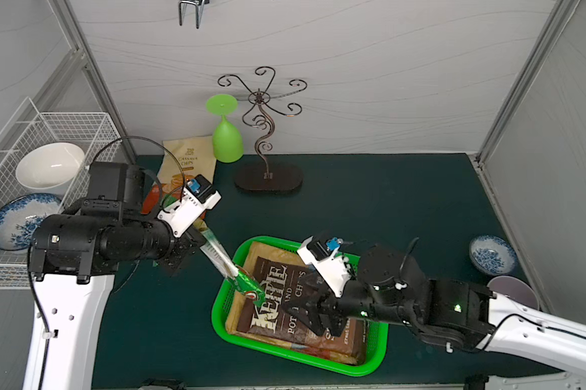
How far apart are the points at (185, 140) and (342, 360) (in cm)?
81.8
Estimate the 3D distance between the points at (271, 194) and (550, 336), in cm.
81.6
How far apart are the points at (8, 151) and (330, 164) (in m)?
0.85
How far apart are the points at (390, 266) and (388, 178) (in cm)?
77.1
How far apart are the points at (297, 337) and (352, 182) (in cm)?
56.5
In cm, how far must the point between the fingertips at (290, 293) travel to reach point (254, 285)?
6.3
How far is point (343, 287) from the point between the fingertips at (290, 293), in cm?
11.1
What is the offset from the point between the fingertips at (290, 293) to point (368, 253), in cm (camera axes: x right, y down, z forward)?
10.6, -9.1, -13.3
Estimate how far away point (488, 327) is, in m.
0.45
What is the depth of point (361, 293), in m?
0.53
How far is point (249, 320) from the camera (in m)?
0.78
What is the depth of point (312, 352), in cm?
79.4
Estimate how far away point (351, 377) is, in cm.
72.9
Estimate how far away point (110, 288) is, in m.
0.41
